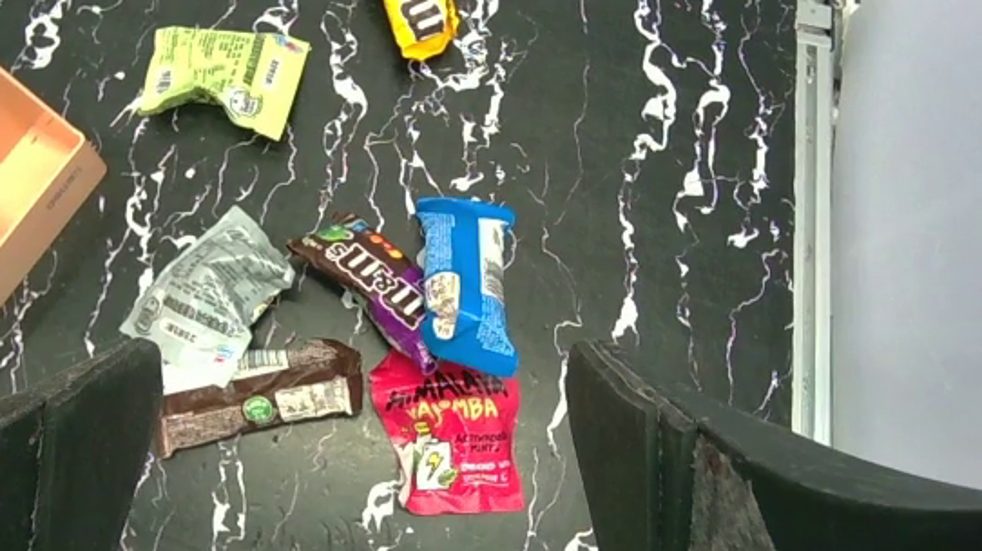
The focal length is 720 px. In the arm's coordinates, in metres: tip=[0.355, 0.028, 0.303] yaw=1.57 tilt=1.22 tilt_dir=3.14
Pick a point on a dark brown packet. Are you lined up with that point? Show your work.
Dark brown packet: at (312, 381)
Going straight down, the gripper lands at: (367, 462)
Offset right in the image ≈ -0.030 m
Offset up in the image ≈ 0.041 m
Image right, in the arm's axes = (cos(yaw), sin(yaw)) = (cos(1.57), sin(1.57)) = (0.001, 1.000)
Image up, in the arm's axes = (-sin(yaw), cos(yaw)) = (-1.000, 0.001)
Move = offset right × image right + offset up × image up = -0.030 × (0.001, 1.000) + 0.041 × (-1.000, 0.001) = (-0.041, -0.030) m
Goal = tip + move = (0.355, 0.028) + (-0.041, -0.030) = (0.314, -0.002) m
Length of the move = √((-0.041)² + (-0.030)²) = 0.051 m
Lined up (within 0.02 m)? 0.051 ≥ 0.02, so no
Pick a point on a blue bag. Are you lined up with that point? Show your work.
Blue bag: at (464, 327)
Going straight down, the gripper lands at: (367, 462)
Offset right in the image ≈ 0.053 m
Offset up in the image ≈ 0.066 m
Image right, in the arm's axes = (cos(yaw), sin(yaw)) = (cos(1.57), sin(1.57)) = (0.001, 1.000)
Image up, in the arm's axes = (-sin(yaw), cos(yaw)) = (-1.000, 0.001)
Move = offset right × image right + offset up × image up = 0.053 × (0.001, 1.000) + 0.066 × (-1.000, 0.001) = (-0.066, 0.053) m
Goal = tip + move = (0.355, 0.028) + (-0.066, 0.053) = (0.289, 0.081) m
Length of the move = √((-0.066)² + 0.053²) = 0.085 m
Lined up (within 0.02 m)? 0.085 ≥ 0.02, so no
